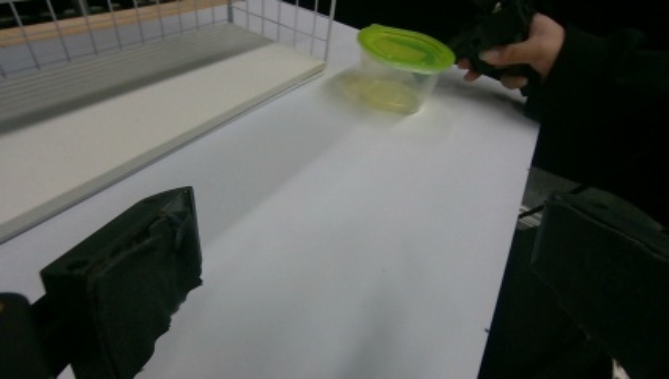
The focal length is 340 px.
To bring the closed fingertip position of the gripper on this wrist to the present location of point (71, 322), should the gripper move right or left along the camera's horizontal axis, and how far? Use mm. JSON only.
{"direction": "left", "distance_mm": 54}

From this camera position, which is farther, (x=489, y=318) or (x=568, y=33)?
(x=568, y=33)

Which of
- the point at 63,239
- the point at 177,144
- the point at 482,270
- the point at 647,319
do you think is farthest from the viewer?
the point at 177,144

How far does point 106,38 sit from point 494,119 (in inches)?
17.86

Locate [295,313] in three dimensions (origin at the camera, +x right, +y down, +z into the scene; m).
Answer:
(-0.021, 0.068, 0.189)

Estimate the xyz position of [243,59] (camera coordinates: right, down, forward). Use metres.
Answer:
(-0.101, -0.146, 0.380)

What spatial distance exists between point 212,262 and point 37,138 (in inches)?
6.29

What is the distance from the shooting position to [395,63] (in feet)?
1.125

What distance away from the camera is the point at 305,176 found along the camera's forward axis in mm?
275

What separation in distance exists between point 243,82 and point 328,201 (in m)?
0.167

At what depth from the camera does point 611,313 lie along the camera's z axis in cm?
6.6

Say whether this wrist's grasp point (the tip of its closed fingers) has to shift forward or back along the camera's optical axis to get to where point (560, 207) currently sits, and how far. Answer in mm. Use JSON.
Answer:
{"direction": "back", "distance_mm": 37}

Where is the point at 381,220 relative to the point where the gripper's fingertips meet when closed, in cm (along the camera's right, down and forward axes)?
(2.4, 1.5, 13.9)

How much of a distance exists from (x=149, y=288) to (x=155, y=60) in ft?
1.134

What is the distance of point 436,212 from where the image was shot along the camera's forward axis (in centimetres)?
26.9

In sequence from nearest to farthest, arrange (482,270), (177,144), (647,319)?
(647,319) → (482,270) → (177,144)

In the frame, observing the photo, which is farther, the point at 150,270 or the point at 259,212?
the point at 259,212

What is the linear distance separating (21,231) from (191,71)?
8.09 inches

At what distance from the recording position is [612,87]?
1.146 ft

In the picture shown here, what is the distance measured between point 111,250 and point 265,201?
18.6 cm

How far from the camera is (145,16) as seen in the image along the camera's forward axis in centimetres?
44.7

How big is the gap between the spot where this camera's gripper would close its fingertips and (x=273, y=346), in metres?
0.103

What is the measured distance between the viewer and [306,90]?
1.243ft

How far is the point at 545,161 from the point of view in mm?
1226

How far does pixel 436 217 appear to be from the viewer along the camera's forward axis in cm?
26.5

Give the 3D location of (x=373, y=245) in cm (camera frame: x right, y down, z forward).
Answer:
(2.6, 3.8, 23.3)

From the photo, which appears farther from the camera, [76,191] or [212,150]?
[212,150]
